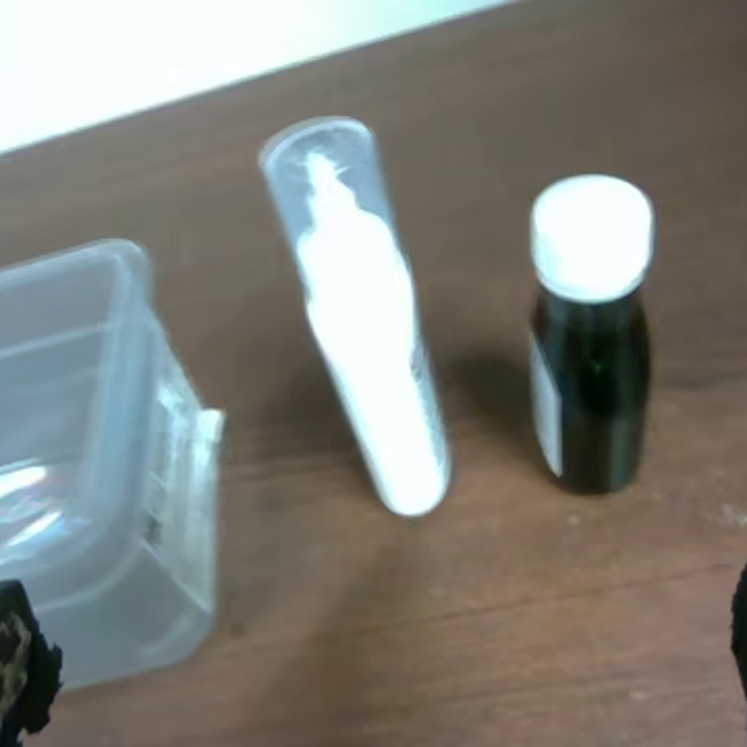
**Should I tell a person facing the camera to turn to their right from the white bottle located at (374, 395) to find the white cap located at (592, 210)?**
no

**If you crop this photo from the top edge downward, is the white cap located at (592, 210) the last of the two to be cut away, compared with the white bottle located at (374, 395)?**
no

